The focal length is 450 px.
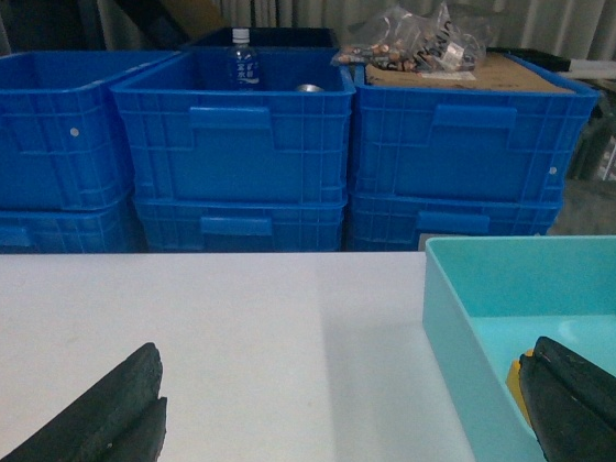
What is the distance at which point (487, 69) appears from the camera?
803 millimetres

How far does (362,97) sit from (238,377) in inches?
15.63

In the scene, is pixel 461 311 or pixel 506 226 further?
pixel 506 226

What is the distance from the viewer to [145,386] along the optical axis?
0.303 ft

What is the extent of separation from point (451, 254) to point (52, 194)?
514mm

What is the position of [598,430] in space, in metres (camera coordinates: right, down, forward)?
(0.050, 0.035, 0.075)

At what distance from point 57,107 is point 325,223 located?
37.1 centimetres

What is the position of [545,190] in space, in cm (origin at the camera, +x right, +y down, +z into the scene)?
(34.5, -5.8, 64.7)

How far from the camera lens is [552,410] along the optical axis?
9.0 centimetres

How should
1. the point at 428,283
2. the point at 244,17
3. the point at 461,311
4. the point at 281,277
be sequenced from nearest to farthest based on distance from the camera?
1. the point at 461,311
2. the point at 428,283
3. the point at 281,277
4. the point at 244,17

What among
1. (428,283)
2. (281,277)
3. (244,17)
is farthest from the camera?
(244,17)

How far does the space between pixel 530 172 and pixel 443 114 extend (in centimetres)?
16.2

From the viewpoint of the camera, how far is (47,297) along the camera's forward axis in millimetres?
528

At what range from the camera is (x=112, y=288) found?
0.544 metres

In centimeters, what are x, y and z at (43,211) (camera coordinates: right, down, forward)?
(-36.3, -2.6, 61.0)

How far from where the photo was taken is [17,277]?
1.845 feet

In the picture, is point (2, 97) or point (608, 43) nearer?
point (2, 97)

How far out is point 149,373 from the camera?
0.094m

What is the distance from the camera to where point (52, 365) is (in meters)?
0.431

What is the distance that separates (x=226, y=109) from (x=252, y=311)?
0.253 m

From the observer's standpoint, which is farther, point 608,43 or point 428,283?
point 608,43

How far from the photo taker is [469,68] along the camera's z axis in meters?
0.792

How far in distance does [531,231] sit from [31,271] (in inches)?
27.96
